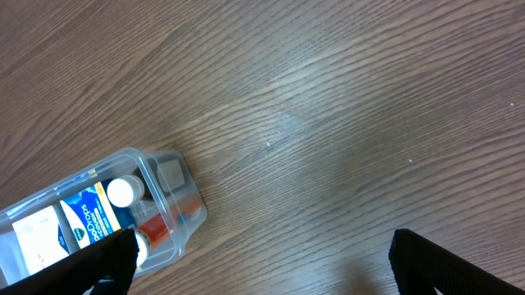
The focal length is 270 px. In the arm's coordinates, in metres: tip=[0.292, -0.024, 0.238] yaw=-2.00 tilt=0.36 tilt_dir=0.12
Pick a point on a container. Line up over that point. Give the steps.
Container: pixel (161, 167)
Going straight down, the gripper lands at: (299, 150)
Offset right in the image ≈ -0.154 m
Offset up in the image ≈ -0.016 m
Image right, in the arm's axes = (cos(yaw), sin(yaw)) = (cos(-2.00), sin(-2.00)) = (-0.416, -0.909)
Image up, in the arm's axes = (-sin(yaw), cos(yaw)) = (0.909, -0.416)
Move = offset right × image right + offset up × image up = -0.154 × (-0.416, -0.909) + (-0.016) × (0.909, -0.416) = (0.050, 0.147) m
Target = tip + move = (0.292, -0.024) + (0.050, 0.147) = (0.342, 0.123) m
Distance to move = √(0.050² + 0.147²) = 0.155 m
Already lined up (within 0.02 m)? 0.155 ≥ 0.02, so no
